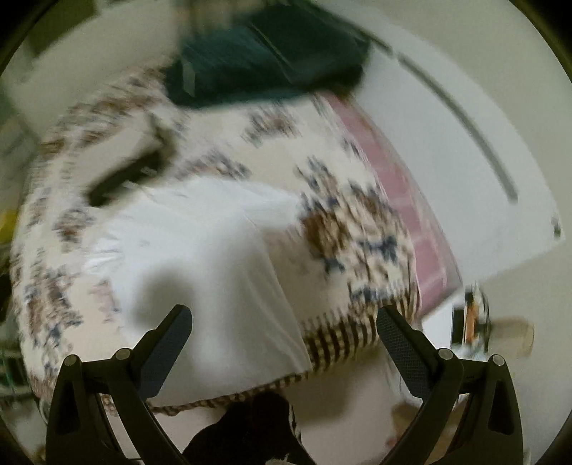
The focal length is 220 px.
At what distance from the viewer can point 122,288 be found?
0.383 meters

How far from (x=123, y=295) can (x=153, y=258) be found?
0.114 m

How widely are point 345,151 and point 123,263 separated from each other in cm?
62.8

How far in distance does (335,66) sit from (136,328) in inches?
36.89

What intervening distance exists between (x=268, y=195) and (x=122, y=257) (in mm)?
368

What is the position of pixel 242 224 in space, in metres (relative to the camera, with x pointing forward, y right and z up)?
(0.463, -0.087, 0.038)

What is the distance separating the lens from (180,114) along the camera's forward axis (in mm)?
541

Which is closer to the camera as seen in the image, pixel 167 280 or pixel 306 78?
pixel 167 280

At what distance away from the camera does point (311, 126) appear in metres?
0.577

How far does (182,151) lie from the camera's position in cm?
50.2

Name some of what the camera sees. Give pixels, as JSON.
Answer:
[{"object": "white wall panel", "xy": [465, 172]}]

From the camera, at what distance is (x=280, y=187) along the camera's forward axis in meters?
0.501

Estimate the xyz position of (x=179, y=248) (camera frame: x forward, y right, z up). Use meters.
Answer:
(0.429, -0.219, -0.011)

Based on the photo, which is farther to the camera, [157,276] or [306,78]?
[306,78]

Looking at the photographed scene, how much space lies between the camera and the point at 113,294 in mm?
376

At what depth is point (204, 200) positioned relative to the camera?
46.9cm

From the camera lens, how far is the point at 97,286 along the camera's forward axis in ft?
1.220

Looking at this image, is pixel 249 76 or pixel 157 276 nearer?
pixel 157 276
